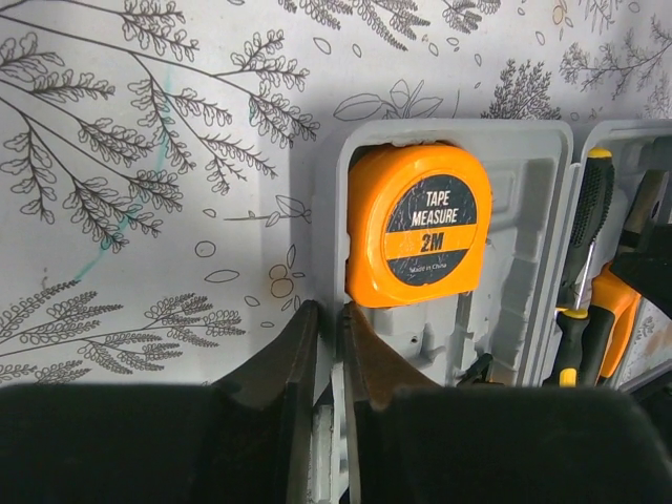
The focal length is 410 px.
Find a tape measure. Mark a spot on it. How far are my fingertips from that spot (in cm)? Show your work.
Where the fingertips would meet: at (327, 308), depth ≈ 14.9 cm
Tape measure: at (418, 198), depth ≈ 12.9 cm
Ahead = object depth − fingertip depth = 12.9 − 14.9 = -2.0 cm
Right of the fingertips ≈ 2.9 cm
Down from the fingertips ≈ -3.7 cm
Distance = √(ahead² + right² + down²) = √((-2.0)² + 2.9² + (-3.7)²) = 5.1 cm
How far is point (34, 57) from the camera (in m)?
0.094
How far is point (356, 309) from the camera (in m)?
0.131
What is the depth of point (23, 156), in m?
0.098
